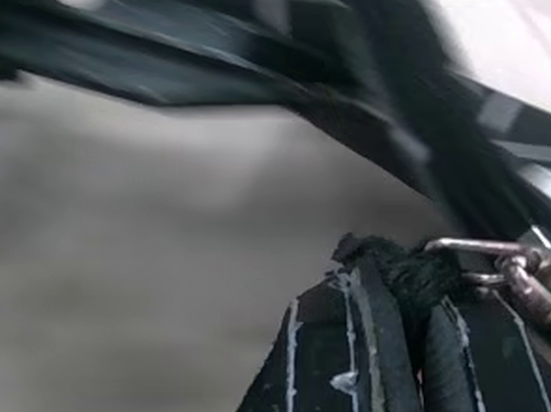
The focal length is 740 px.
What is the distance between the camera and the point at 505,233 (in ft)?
0.322

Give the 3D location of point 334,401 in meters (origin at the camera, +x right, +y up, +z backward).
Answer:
(0.005, -0.018, -0.067)

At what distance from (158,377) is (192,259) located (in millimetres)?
32

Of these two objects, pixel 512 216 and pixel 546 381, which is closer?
pixel 546 381

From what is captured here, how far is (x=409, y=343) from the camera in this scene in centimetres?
7.9

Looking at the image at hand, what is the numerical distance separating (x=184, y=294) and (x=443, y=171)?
9.2 cm

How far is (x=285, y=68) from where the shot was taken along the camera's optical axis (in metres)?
0.123

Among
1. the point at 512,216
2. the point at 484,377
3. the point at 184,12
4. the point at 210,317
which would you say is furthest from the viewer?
the point at 210,317

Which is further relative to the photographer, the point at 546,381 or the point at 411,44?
the point at 411,44

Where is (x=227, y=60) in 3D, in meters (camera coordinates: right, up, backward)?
(-0.008, 0.024, -0.124)

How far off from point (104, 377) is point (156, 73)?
0.071 m

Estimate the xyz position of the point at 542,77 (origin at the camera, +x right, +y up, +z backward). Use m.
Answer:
(0.101, 0.048, -0.274)

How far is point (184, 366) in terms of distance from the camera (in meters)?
0.167

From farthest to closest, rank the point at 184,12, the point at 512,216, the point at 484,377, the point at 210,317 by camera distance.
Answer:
the point at 210,317
the point at 184,12
the point at 512,216
the point at 484,377

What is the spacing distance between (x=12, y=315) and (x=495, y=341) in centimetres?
12.3

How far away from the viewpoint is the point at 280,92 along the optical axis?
12.3 centimetres

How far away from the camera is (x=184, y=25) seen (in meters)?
0.127

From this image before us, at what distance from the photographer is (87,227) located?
181 mm

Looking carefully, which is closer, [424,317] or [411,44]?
[424,317]

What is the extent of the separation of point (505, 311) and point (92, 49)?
0.087 m

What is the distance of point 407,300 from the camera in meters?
0.085

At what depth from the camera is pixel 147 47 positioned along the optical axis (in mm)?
128

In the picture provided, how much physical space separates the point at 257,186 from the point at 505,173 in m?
0.108
